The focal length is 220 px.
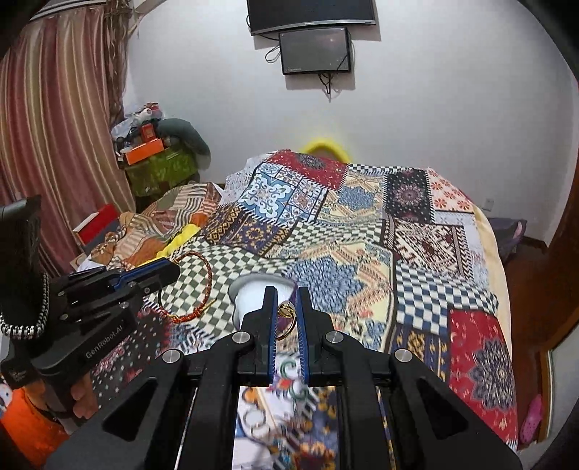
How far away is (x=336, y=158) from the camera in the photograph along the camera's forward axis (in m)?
1.306

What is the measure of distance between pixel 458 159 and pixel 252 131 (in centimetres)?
137.9

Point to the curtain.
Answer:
[54,144]

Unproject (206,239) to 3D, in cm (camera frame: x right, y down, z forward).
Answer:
(-16.9, 0.1, 48.2)

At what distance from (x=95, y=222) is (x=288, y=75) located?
1.385 metres

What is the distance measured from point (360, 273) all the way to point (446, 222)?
354 millimetres

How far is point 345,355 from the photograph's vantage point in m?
0.068

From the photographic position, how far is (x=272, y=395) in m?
0.182

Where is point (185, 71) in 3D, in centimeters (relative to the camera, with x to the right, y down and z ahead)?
(-72.8, -126.6, 122.0)

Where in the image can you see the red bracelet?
[203, 263]

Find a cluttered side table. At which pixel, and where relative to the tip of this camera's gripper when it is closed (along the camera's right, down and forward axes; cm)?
(156, 162), offset (-86.6, -56.2, 116.8)

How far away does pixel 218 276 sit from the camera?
374mm

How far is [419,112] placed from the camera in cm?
94.6

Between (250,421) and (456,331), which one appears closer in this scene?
(250,421)

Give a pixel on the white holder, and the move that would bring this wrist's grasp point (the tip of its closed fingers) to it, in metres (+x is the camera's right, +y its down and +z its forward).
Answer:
[250,294], offset (-0.046, 0.042, 0.178)

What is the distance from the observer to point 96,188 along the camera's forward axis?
4.148 ft

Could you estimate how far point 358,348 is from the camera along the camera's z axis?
70 millimetres

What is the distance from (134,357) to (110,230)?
895 mm

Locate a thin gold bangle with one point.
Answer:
(286, 320)

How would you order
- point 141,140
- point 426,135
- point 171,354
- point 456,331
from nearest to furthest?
point 171,354
point 456,331
point 426,135
point 141,140

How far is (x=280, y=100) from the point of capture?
47.51 inches

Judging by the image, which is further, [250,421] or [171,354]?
[250,421]
